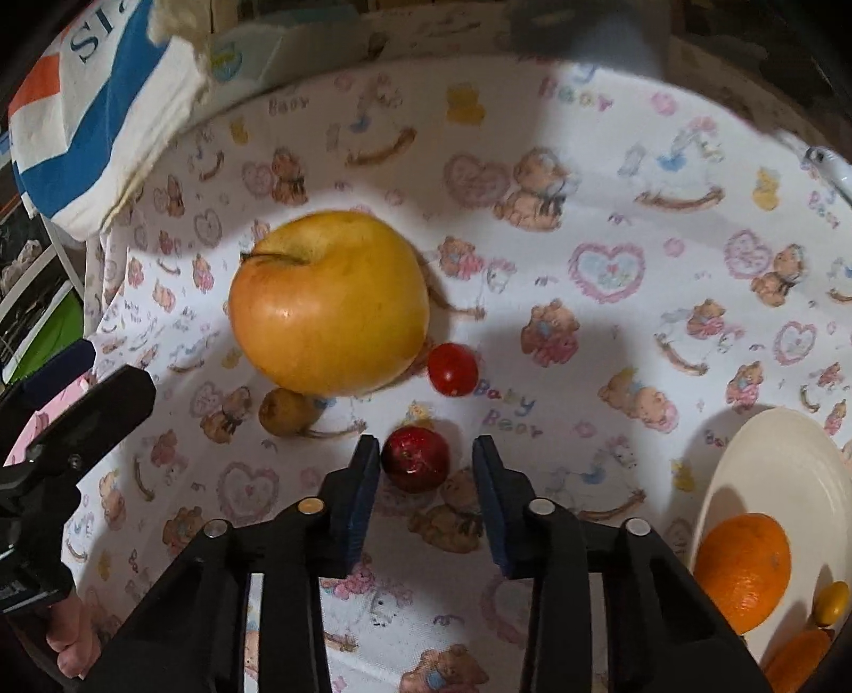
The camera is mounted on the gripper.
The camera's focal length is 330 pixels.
Q1. Horizontal position check: is the small red tomato near (453, 371) right or left of the small yellow fruit near (285, 412) in the image?
A1. right

Q2. width of the small red tomato near (453, 371) more than 5 cm?
A2. No.

